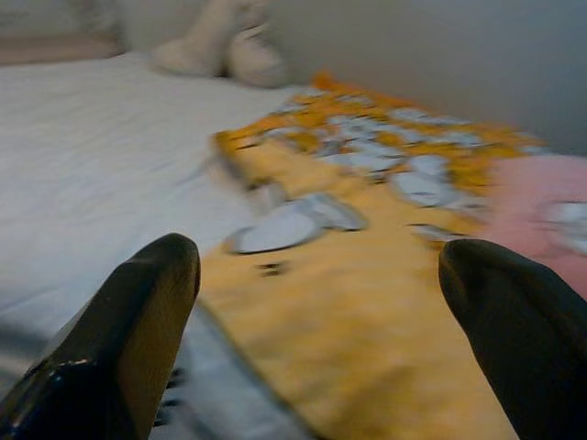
Seen from the camera, point (145, 186) lies at a depth of 22.5 inches.
Looking at point (362, 132) and point (239, 164), the one further back is point (362, 132).
Point (395, 191) appears at a camera distance of 25.0 inches.
The depth of point (470, 253) is 3.5 inches.
Measured from the camera, point (388, 137) is 37.4 inches away.
Point (248, 361) appears at a camera distance of 12.9 inches.
